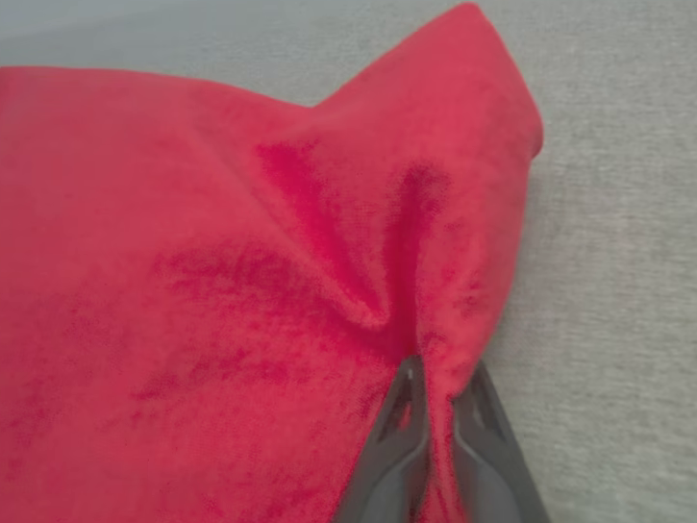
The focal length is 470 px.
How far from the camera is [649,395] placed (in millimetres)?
82

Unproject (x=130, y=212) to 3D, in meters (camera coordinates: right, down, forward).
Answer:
(-0.061, -0.013, 0.149)

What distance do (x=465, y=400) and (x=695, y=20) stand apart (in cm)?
18.4

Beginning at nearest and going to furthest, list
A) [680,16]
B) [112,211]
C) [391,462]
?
[391,462]
[112,211]
[680,16]

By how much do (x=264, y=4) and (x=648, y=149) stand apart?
0.813 ft

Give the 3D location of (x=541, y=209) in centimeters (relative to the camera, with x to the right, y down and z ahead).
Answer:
(5.1, -1.4, 12.2)

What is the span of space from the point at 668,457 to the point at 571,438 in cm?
1.8

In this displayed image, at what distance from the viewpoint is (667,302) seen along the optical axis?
94 mm

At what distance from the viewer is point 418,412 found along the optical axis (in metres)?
0.08

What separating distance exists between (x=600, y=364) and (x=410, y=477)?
0.160ft

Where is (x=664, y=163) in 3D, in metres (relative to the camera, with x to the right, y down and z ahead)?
(0.086, -0.027, 0.120)

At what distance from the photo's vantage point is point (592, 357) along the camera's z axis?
9.1 cm

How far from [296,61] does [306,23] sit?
0.05 metres

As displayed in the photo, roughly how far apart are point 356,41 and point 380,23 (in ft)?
0.06

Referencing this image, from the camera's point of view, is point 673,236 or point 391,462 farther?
point 673,236

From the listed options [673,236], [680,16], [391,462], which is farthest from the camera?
[680,16]

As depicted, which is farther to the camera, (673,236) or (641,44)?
(641,44)

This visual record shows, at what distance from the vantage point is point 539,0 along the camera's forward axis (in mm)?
212

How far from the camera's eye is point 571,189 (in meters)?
0.12

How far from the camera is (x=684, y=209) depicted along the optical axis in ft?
0.36

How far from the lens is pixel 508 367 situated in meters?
0.10

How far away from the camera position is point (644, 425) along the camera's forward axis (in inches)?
3.12
